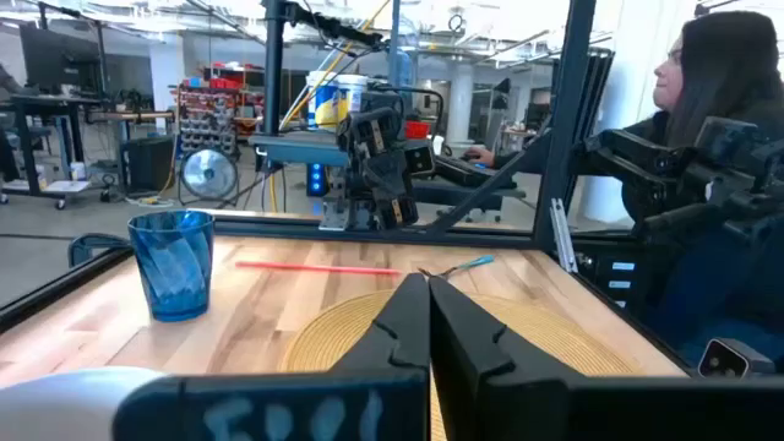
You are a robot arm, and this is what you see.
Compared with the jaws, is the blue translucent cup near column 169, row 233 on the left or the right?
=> Left.
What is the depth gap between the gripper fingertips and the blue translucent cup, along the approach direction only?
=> 9.8 inches.
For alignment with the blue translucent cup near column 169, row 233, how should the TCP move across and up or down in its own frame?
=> 8.8 inches to the left, 3.1 inches down.
